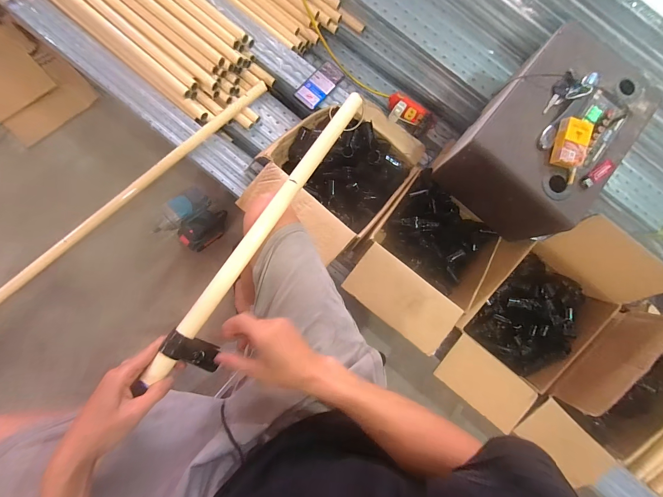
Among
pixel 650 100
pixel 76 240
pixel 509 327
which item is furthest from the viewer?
pixel 509 327

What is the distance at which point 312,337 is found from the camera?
1.475 feet

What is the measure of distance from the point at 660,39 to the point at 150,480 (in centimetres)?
131.1

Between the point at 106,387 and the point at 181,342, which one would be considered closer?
the point at 106,387

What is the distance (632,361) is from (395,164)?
730 mm

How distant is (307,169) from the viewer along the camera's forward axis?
1.631 ft

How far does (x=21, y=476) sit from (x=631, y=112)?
1190 mm

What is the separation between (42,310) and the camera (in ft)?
2.654

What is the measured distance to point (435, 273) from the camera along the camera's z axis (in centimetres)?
83.4

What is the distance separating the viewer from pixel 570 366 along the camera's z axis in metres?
0.818

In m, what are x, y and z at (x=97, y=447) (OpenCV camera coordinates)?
(-0.252, 0.215, 0.326)

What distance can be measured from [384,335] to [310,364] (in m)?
0.635

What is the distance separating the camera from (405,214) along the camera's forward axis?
33.95 inches

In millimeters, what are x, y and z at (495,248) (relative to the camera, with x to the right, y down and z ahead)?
(443, -1, 815)

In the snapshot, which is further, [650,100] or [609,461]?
[609,461]

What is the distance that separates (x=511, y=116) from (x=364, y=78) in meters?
0.549

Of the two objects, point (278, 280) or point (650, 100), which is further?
point (650, 100)

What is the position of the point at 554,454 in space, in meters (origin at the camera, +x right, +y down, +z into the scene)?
(0.585, 0.542, 0.796)

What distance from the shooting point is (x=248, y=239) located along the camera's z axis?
1.521 feet

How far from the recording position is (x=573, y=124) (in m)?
0.592

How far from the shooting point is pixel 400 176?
85.2 centimetres

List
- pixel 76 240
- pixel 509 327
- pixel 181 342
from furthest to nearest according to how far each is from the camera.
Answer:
pixel 509 327
pixel 76 240
pixel 181 342

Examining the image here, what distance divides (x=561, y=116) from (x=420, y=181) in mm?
323
